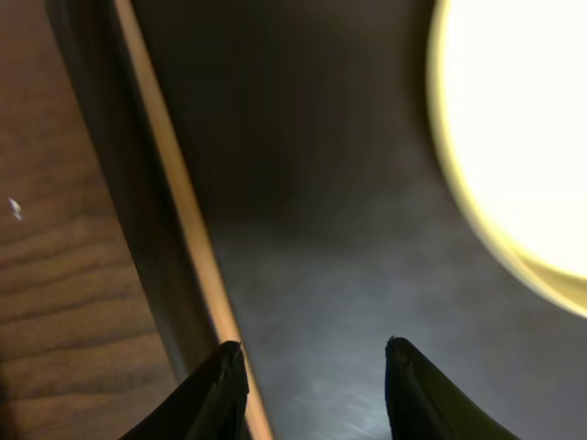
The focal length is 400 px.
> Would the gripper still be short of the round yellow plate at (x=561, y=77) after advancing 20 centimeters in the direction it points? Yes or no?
No.
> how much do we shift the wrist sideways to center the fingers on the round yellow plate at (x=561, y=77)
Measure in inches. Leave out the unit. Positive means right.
+4.0
